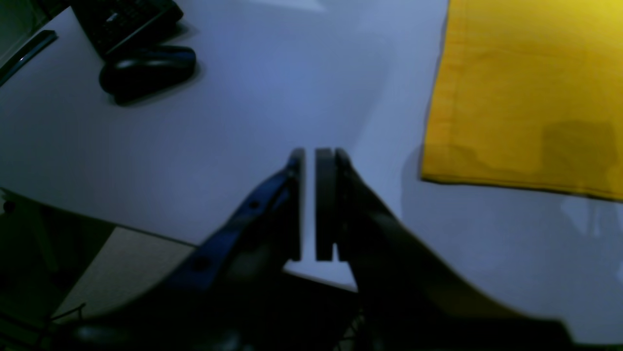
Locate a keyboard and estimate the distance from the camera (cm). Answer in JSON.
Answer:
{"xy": [124, 19], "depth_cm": 39.1}

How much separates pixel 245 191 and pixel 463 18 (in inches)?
12.61

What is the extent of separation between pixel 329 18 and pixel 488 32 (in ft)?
0.649

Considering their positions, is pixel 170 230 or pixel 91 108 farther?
pixel 91 108

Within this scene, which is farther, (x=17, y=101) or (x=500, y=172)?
(x=17, y=101)

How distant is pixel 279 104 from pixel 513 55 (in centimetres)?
23.6

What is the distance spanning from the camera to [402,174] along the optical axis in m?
0.202

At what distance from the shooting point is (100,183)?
24.6cm

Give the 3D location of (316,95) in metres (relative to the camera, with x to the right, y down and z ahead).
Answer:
(-0.001, -0.086, 0.273)

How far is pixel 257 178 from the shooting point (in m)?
0.222

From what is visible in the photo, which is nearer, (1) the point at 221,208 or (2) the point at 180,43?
(1) the point at 221,208

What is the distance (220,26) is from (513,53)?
0.387 meters

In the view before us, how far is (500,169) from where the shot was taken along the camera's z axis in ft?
0.625

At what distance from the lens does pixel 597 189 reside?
17.1cm

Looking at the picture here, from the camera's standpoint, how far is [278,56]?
32.9 centimetres

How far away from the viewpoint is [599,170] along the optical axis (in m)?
0.177

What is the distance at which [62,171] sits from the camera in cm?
26.4

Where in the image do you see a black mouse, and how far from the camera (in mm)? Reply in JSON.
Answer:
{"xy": [146, 70], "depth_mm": 307}

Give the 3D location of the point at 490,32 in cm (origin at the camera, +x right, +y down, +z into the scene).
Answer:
(18.9, -15.8, 28.4)
